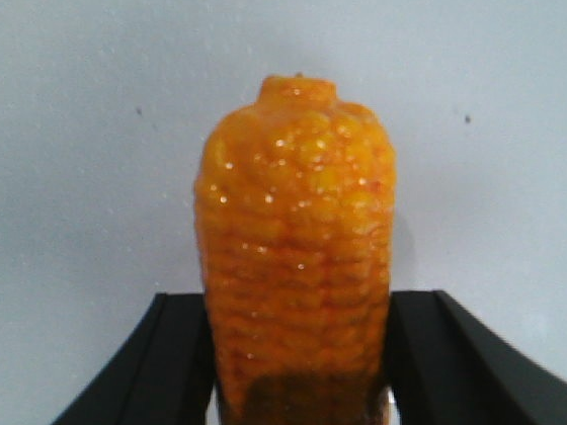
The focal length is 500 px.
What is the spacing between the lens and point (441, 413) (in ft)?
0.26

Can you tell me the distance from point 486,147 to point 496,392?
0.09 m

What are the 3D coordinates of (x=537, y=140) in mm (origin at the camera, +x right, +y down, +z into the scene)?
(78, -22, 153)

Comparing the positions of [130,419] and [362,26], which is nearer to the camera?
[130,419]

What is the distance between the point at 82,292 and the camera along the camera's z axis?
159 millimetres

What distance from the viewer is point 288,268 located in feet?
0.30

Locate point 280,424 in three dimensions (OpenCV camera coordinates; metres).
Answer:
(0.000, 0.042, 0.100)

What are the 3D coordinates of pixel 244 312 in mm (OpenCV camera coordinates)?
(-7, 19, 95)

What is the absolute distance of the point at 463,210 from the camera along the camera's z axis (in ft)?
0.51

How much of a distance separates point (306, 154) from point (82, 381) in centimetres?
12.0

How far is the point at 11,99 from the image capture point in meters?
0.15

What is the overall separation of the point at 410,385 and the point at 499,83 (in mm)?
101

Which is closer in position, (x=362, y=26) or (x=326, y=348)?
(x=326, y=348)

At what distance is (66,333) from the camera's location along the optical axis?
0.528 ft

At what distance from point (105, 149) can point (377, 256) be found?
0.10 m

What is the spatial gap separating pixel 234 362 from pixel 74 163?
8.9cm

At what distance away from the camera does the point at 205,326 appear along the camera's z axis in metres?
0.10

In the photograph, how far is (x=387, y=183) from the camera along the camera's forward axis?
97 mm

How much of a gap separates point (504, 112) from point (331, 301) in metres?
0.10

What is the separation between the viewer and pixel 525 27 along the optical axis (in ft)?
0.49

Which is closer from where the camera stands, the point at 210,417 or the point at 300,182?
the point at 300,182
